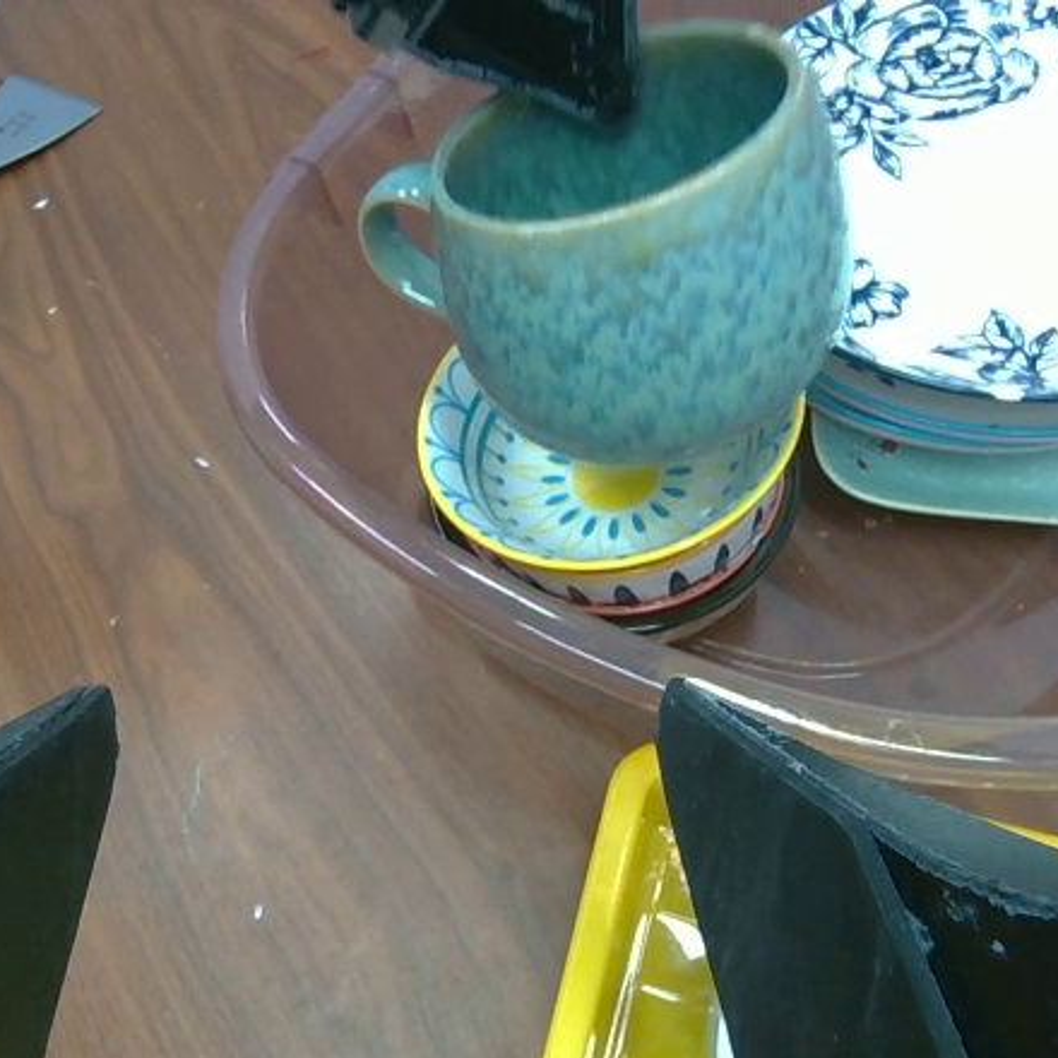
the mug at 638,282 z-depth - 212 millimeters
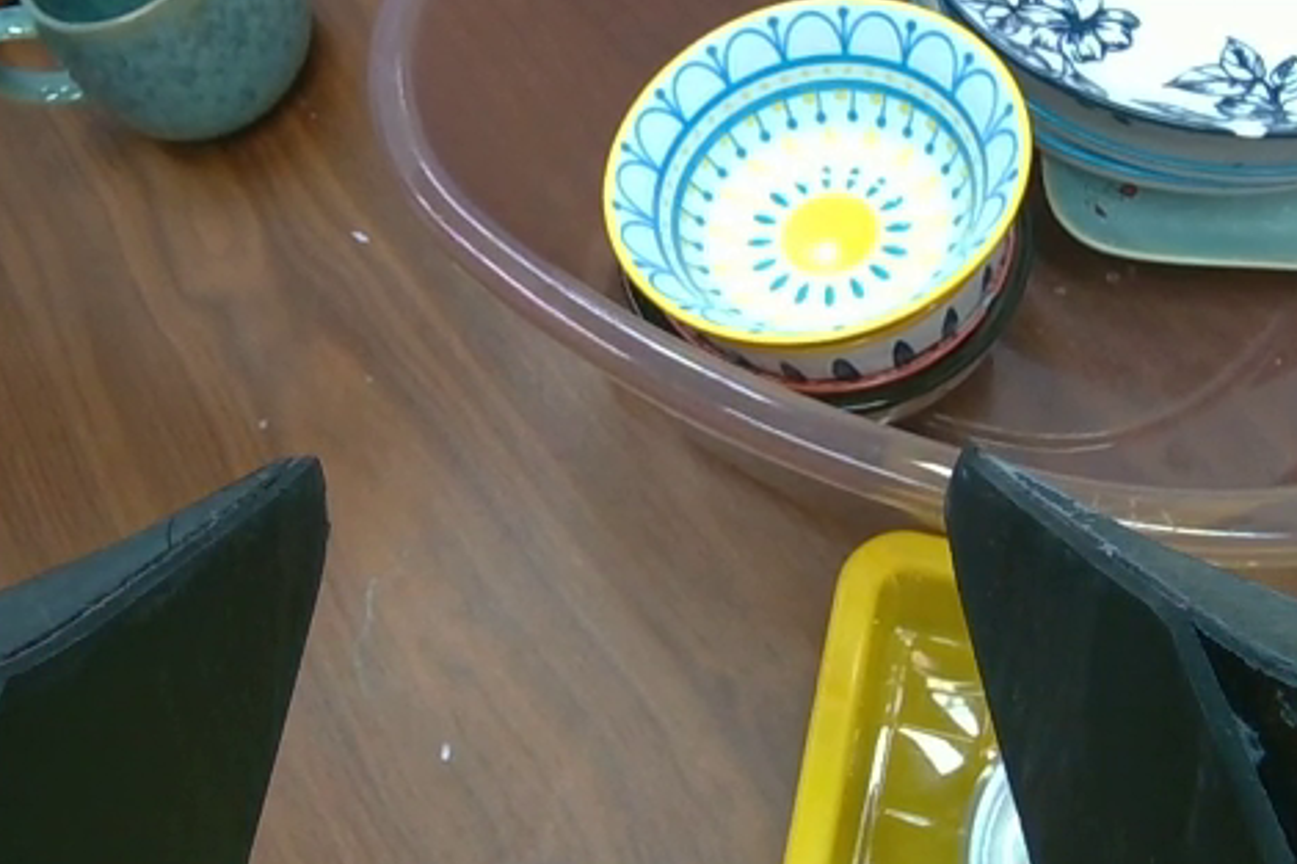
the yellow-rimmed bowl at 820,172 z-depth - 361 millimeters
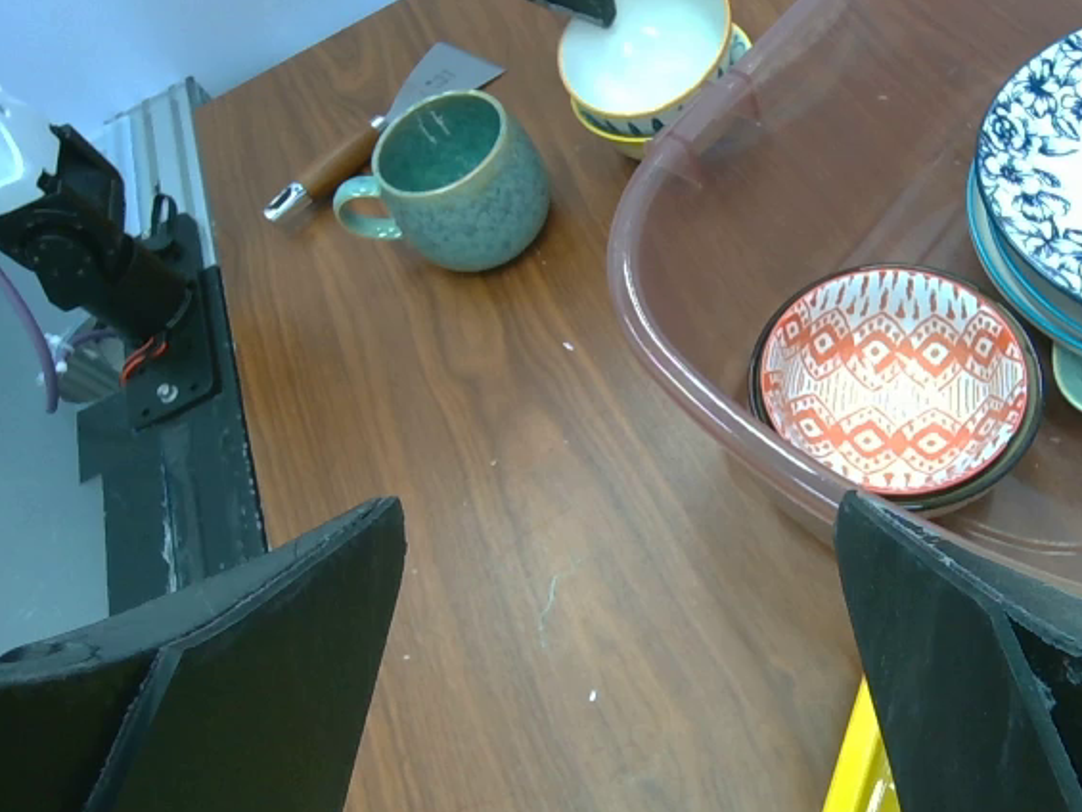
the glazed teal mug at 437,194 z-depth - 452 millimeters
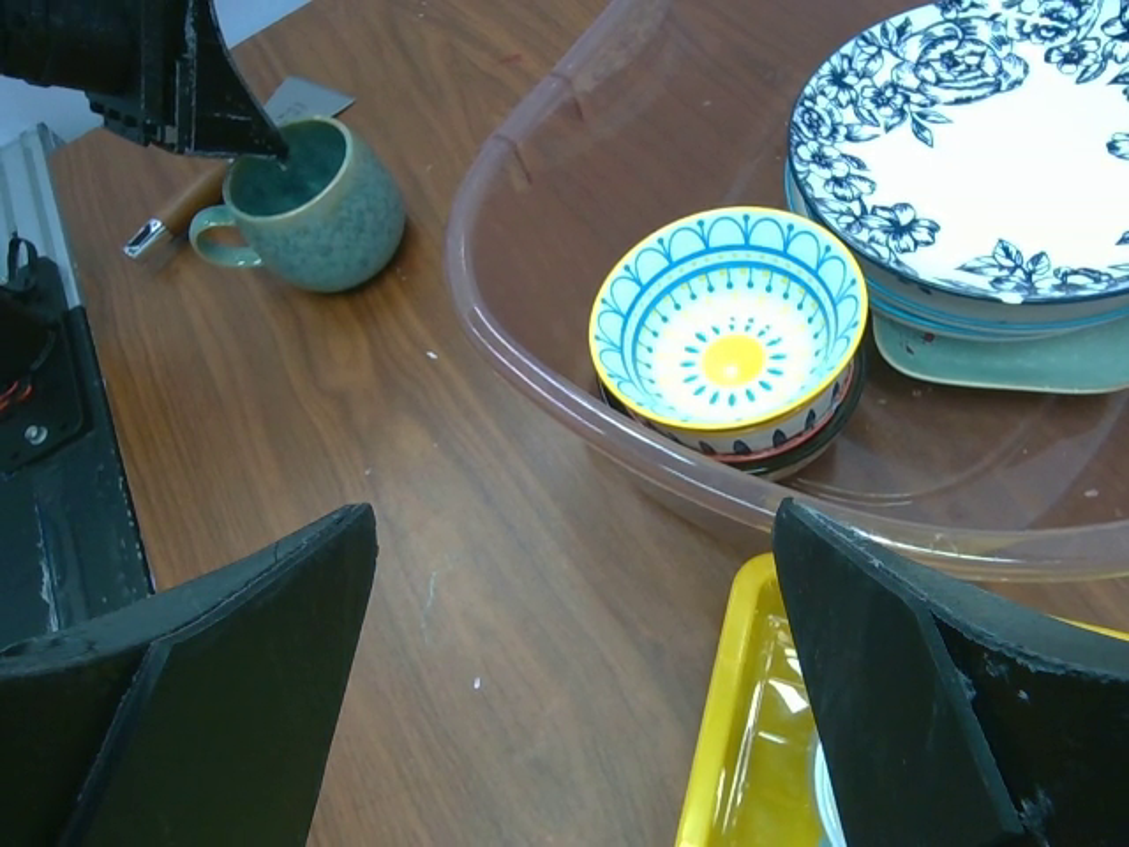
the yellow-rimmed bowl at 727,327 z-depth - 358 millimeters
